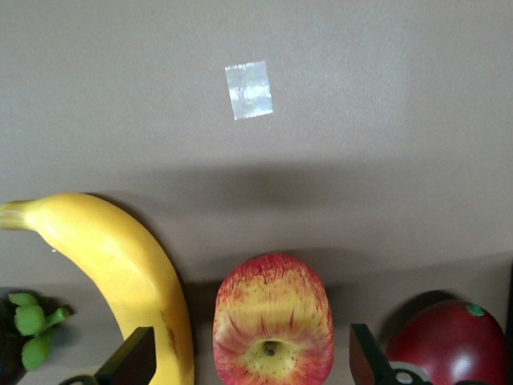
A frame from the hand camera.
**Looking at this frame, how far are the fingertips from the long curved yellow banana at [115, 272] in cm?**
8.2 cm

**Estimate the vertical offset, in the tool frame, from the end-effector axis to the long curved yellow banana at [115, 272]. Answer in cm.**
2.6 cm up

